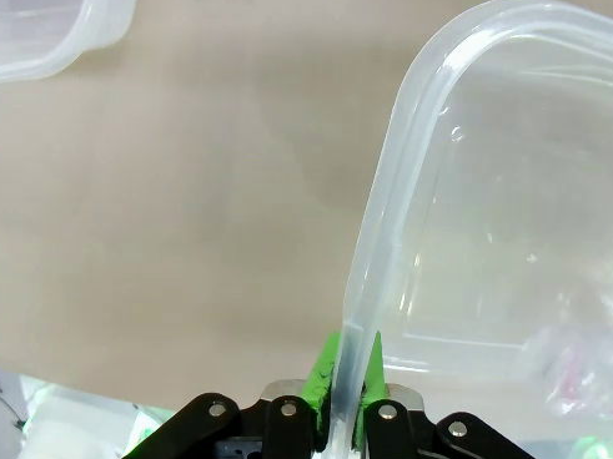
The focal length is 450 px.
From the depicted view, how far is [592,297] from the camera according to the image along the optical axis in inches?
12.88

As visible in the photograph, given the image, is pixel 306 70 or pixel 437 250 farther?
pixel 437 250

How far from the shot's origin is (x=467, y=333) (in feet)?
1.10

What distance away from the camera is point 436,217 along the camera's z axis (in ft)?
1.00

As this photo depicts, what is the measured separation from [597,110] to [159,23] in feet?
1.03

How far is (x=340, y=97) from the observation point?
28.6 cm

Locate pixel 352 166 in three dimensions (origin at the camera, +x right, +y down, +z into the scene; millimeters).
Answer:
(31, -42, 300)

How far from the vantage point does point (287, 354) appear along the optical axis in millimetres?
347

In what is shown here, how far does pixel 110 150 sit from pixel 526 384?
0.39m

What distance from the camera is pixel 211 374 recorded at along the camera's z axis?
353mm

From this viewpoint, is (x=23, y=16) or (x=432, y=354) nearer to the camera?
(x=23, y=16)

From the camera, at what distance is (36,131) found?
0.947 feet

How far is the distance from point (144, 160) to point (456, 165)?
213 millimetres

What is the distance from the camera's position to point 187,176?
11.87 inches

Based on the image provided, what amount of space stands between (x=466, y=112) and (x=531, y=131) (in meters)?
0.05

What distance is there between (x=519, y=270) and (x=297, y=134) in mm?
194

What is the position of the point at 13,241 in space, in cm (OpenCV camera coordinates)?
(-23.9, 0.7, 31.6)

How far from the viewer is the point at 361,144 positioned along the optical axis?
0.29 m

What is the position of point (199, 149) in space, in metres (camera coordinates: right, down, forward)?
(-0.072, -0.054, 0.296)

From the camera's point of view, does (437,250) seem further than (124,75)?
Yes

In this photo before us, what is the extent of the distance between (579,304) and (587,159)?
125 millimetres
